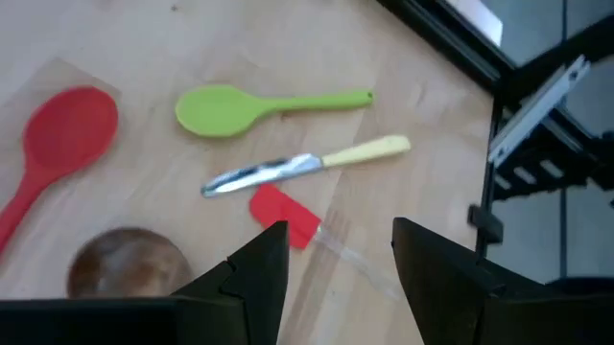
camera frame: the location of the cream-handled knife at (x=306, y=165) relative to the green spoon at (x=259, y=105), as left/right, up/down, forward/back distances? Answer in m. Use signs: + is left and down and forward. Answer in JSON. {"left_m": -0.039, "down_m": 0.049, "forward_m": 0.015}
Is the red spoon at (x=53, y=144) placed to the left of the hand? Answer in JSON. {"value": true}
If the gripper were moved 0.06 m forward, would its fingertips stop short of the red spoon at (x=53, y=144)? Answer in JSON. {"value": true}
